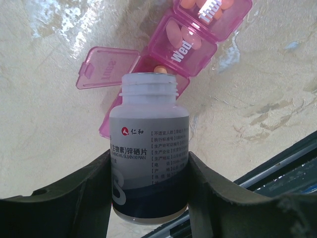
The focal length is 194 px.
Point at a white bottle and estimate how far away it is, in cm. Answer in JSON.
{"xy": [148, 139], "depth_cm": 10.2}
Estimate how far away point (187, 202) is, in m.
0.12
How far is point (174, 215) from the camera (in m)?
0.11
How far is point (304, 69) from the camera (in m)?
0.16
